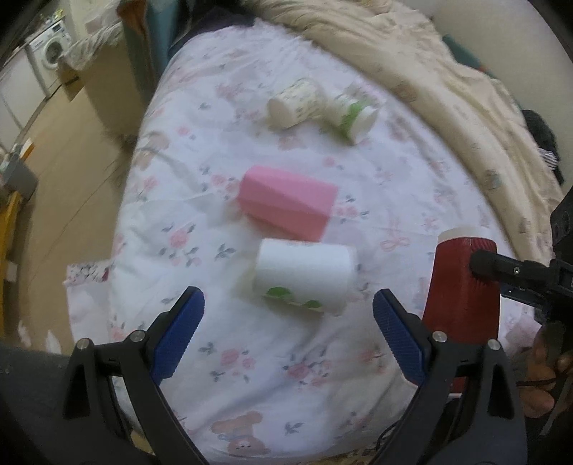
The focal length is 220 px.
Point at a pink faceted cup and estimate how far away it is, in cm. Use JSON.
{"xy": [288, 204], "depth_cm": 21.0}
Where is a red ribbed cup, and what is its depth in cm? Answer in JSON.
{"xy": [462, 286], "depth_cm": 12.2}
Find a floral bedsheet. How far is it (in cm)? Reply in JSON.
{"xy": [412, 172], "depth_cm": 34.8}
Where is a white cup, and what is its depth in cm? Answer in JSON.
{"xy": [304, 275], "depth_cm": 18.0}
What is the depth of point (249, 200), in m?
0.221
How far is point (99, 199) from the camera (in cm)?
67.5
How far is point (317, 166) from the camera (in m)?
0.300
